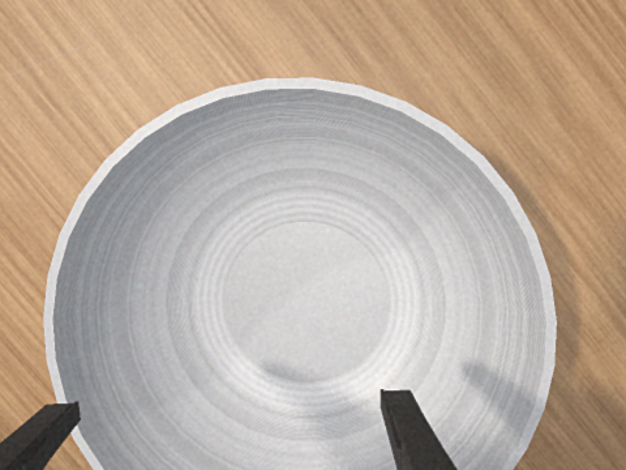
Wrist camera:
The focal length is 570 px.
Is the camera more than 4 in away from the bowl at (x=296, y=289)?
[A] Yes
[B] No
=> A
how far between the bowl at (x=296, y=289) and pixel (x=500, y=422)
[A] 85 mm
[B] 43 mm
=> A
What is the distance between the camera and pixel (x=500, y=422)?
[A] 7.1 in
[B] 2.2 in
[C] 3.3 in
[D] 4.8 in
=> A
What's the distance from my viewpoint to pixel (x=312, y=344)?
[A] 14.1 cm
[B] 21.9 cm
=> B
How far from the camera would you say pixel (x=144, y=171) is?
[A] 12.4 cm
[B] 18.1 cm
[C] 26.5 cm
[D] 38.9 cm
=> B
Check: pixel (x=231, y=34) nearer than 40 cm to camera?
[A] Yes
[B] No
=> A
